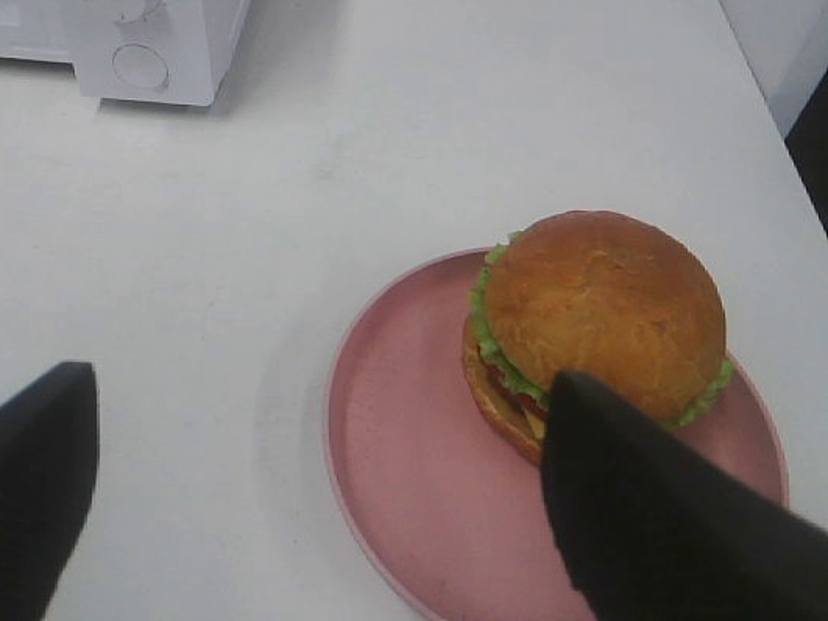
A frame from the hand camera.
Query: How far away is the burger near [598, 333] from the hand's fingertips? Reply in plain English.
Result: Measured from the fingertips, the burger near [598, 333] is 22.4 cm away.
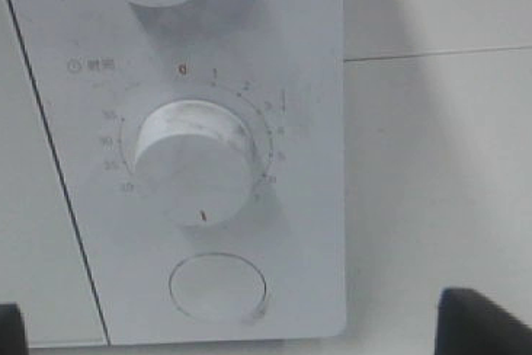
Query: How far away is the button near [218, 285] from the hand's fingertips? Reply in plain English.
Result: Measured from the fingertips, the button near [218, 285] is 14.5 cm away.
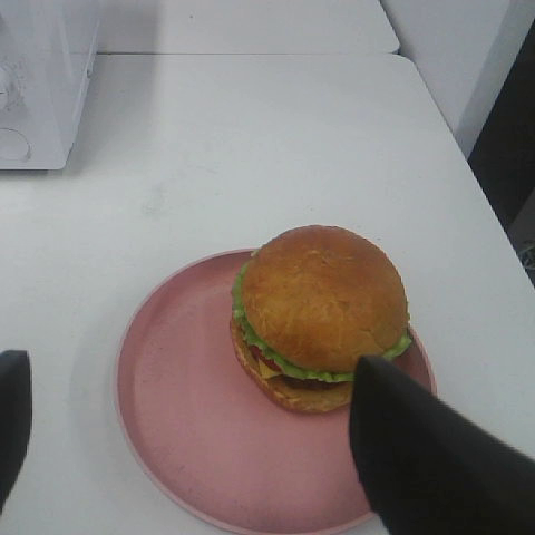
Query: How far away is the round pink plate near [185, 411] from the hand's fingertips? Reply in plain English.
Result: Measured from the fingertips, the round pink plate near [185, 411] is 26.8 cm away.
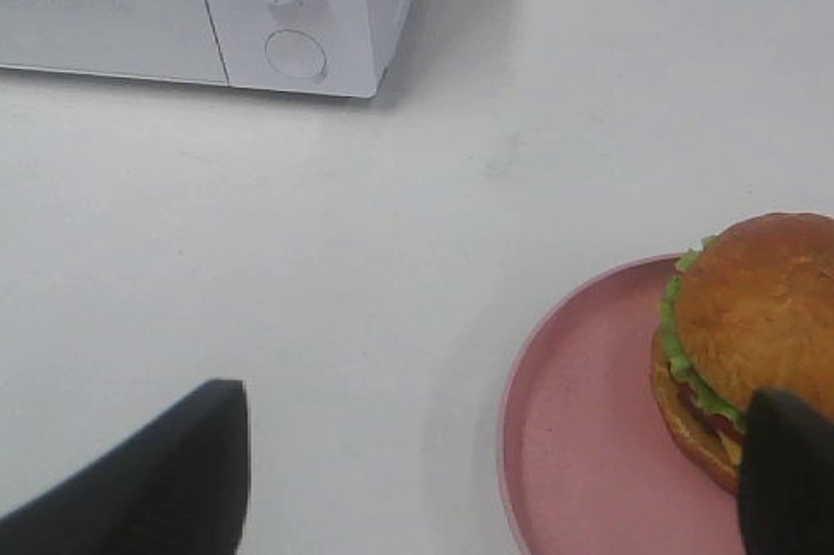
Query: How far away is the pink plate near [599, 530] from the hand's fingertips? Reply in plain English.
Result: Measured from the fingertips, the pink plate near [599, 530] is 26.0 cm away.
